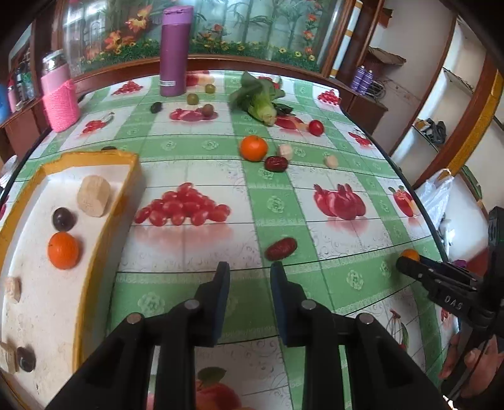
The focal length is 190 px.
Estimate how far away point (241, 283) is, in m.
0.154
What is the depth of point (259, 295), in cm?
15.1
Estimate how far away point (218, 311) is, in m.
0.072
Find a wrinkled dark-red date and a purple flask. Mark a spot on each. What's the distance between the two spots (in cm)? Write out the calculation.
Wrinkled dark-red date: pixel (284, 248), depth ~ 16.4 cm
Purple flask: pixel (168, 70), depth ~ 29.2 cm
Difference across the image ~ 38.7 cm
Depth difference = 29.2 - 16.4 = 12.8 cm
Distance = sqrt(difference across the image**2 + depth difference**2) = sqrt(38.7**2 + 12.8**2) = 40.8 cm
